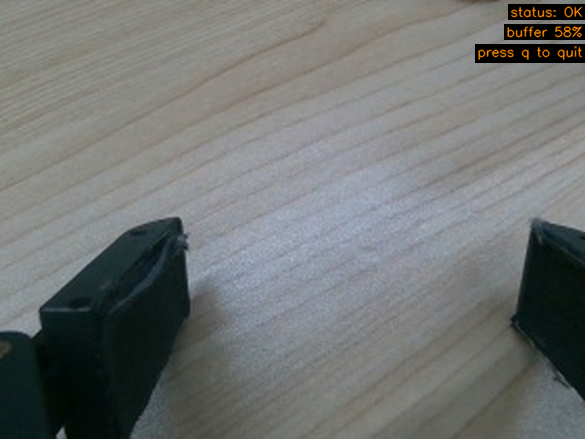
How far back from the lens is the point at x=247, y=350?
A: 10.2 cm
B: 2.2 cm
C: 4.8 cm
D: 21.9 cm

A

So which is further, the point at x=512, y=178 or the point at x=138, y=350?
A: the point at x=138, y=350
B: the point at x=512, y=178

B

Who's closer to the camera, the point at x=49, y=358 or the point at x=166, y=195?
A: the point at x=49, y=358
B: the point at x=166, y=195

A

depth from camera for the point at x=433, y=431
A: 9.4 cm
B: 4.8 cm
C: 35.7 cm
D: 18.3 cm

A

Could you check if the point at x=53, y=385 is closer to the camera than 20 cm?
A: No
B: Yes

B

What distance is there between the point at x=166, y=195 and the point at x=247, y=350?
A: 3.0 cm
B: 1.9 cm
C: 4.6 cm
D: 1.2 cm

C

